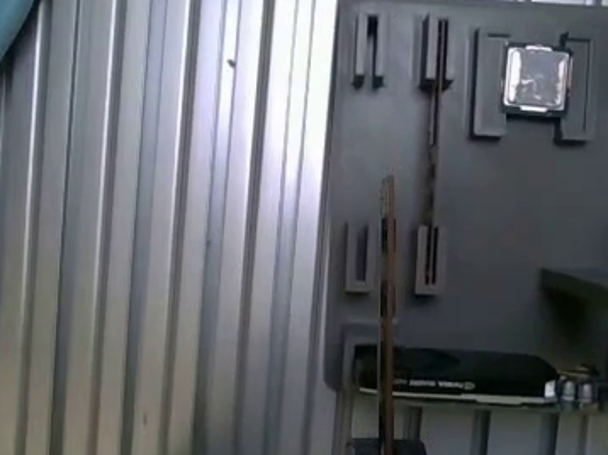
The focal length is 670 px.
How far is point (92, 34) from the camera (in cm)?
35.9
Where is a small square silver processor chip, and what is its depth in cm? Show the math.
Location: (535, 68)
Edge pixels: (534, 113), (539, 47)
Size in pixels = sqrt((539 - 534)^2 + (113 - 47)^2) = 66 px
True size: about 3.4 cm
Depth = focal length * true size / size in pixels = 670 * 3.4 / 66 = 34.5 cm
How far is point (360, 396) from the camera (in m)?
0.373
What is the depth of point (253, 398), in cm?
37.2
